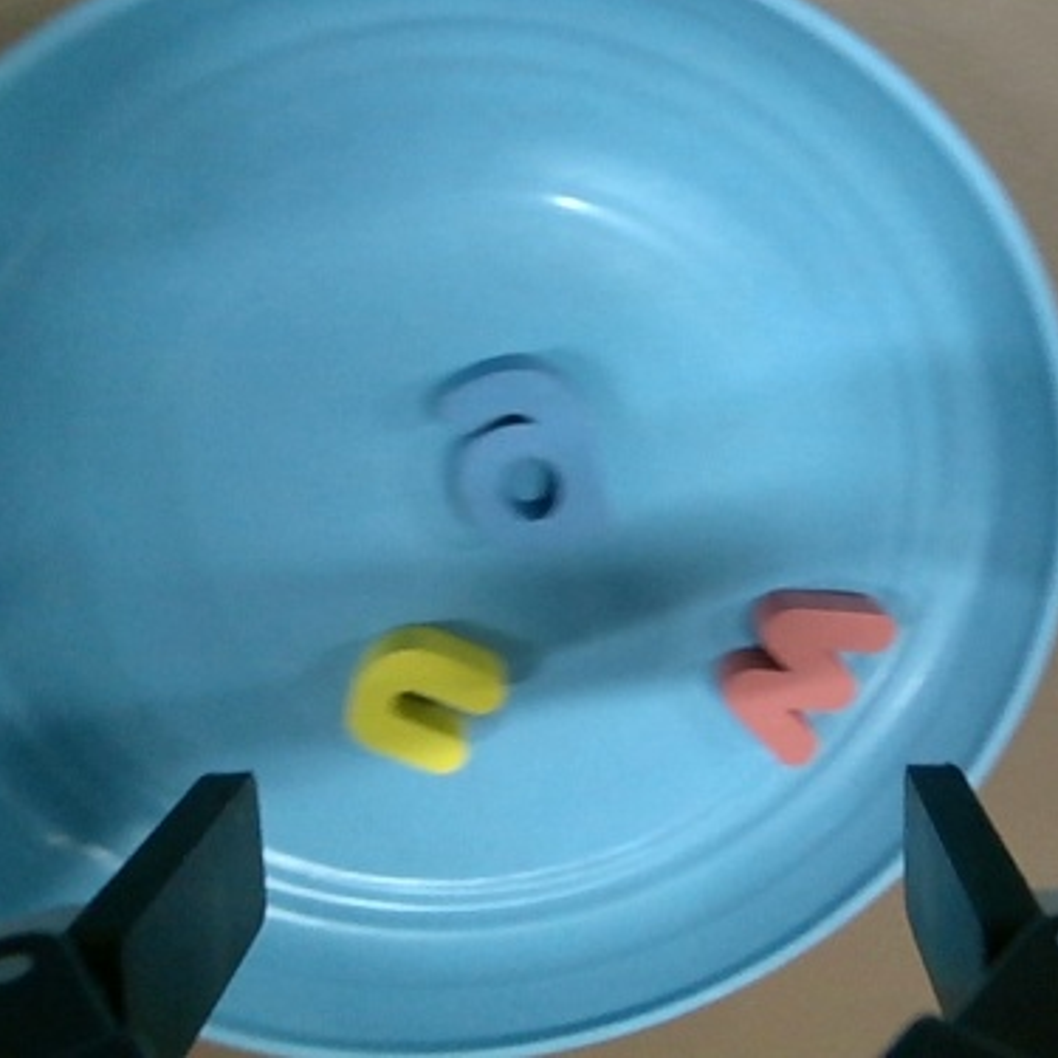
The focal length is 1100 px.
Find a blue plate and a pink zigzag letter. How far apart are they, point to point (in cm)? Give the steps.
Blue plate: pixel (117, 478), depth ≈ 17.4 cm
Pink zigzag letter: pixel (799, 675), depth ≈ 20.2 cm
Difference in the image plane ≈ 11.9 cm
Depth difference = 20.2 − 17.4 = 2.8 cm
Total distance = √(difference in the image plane² + depth difference²) = √(11.9² + 2.8²) = 12.2 cm
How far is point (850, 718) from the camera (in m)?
0.209
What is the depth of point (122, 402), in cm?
17.0
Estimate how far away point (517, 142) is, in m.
0.169
